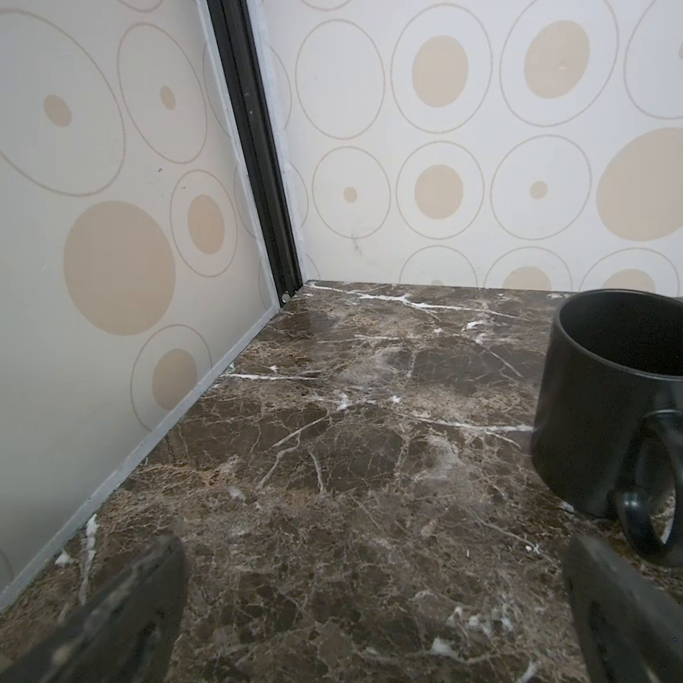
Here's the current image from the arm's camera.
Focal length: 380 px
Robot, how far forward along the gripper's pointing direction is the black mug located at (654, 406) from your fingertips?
8.0 centimeters
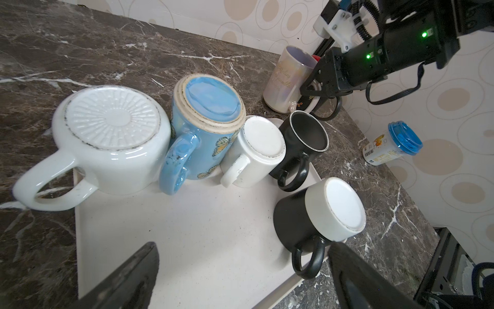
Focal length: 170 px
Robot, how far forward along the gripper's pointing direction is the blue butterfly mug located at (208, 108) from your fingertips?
12.3 centimeters
